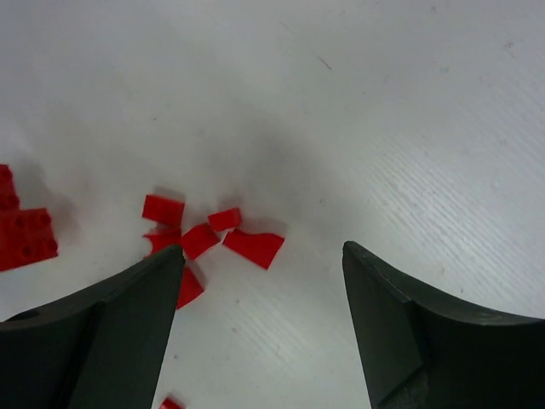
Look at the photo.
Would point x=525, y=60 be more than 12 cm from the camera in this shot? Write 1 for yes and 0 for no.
1
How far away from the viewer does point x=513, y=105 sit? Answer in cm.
Around 18.1 cm.
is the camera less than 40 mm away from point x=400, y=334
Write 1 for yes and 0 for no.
0
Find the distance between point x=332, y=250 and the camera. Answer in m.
It's 0.206 m away.
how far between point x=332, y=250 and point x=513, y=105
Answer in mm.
I'd say 127 mm.
